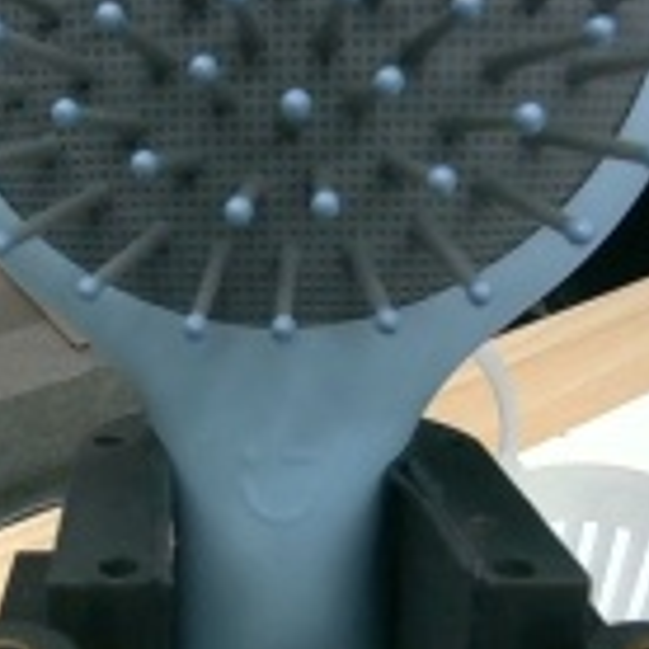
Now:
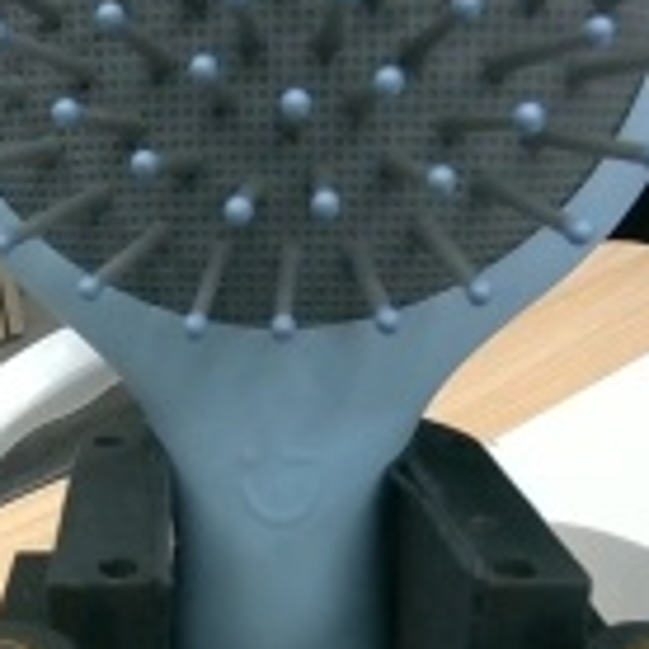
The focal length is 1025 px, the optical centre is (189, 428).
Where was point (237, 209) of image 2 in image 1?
moved
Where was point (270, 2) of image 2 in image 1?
moved
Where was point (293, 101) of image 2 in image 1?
moved
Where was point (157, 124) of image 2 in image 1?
moved
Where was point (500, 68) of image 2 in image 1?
on the gripper
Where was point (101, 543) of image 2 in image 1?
on the gripper
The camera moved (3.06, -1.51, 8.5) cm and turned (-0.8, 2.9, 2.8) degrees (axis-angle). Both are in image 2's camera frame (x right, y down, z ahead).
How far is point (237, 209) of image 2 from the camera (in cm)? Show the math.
In image 1: it moved, so can't triangulate
Depth by eye ≈ 8.3 cm
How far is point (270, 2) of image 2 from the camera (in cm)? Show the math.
In image 1: it moved, so can't triangulate
Depth by eye ≈ 8.0 cm
